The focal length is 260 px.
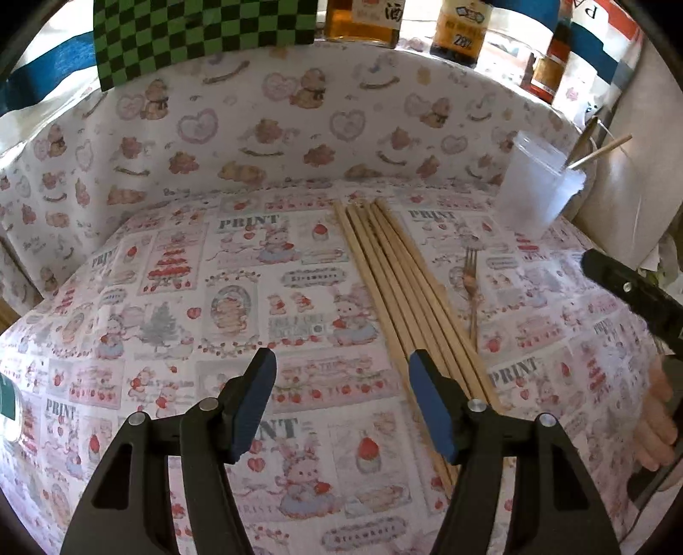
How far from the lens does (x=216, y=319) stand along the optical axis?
0.514 ft

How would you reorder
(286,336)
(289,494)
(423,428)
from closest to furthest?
1. (289,494)
2. (423,428)
3. (286,336)

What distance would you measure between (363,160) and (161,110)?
0.204 meters

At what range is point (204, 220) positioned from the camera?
8.36 inches

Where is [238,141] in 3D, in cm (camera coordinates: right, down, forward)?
(-8.9, -12.7, 19.4)

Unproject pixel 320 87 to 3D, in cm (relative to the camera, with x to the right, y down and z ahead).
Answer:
(-1.6, -16.6, 17.5)

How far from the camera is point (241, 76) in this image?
0.147 m

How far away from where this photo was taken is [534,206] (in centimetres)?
21.7

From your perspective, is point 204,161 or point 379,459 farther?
point 204,161

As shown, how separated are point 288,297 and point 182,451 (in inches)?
5.12

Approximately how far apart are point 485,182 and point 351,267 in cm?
26.2

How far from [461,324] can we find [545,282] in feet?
0.438

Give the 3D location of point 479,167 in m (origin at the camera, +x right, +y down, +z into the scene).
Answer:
(0.184, -0.155, 0.285)

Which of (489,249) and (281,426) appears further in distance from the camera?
(489,249)

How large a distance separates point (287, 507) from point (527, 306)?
9.11 inches

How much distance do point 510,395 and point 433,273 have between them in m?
0.111

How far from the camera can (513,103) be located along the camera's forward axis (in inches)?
8.12

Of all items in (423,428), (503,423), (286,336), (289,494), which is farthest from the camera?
(286,336)

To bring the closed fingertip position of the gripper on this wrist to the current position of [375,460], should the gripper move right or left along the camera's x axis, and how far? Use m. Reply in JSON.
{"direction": "right", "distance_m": 0.019}

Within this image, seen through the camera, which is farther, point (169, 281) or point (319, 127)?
point (319, 127)

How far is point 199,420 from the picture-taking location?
0.196 ft

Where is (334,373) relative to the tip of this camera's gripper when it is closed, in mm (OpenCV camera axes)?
(-3, 16, 14)

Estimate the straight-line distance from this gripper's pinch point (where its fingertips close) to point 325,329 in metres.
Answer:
0.032

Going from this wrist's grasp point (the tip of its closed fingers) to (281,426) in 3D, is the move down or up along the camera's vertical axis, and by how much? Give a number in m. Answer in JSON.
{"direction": "down", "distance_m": 0.040}

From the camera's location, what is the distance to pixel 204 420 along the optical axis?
0.060 m

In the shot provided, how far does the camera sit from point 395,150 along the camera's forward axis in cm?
24.8

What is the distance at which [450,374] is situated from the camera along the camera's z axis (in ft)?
0.481
